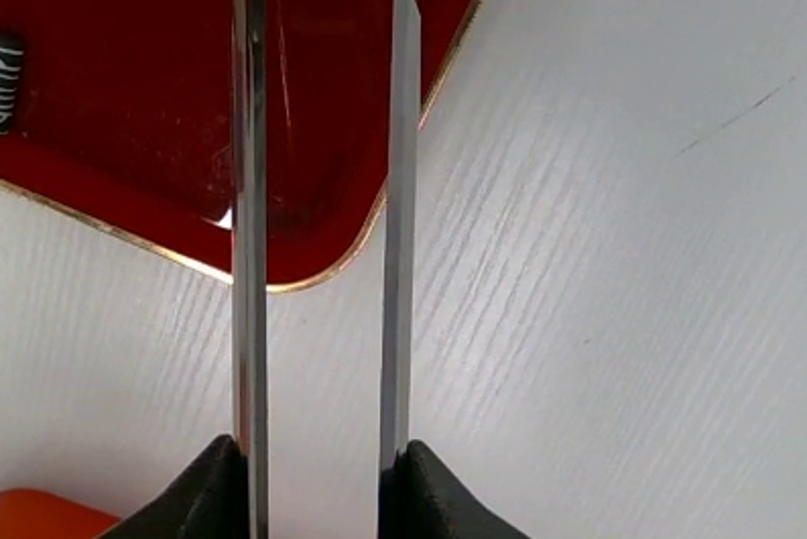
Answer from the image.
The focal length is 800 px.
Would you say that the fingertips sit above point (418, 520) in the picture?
Yes
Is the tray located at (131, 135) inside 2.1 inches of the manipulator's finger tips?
No
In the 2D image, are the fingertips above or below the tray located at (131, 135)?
Below
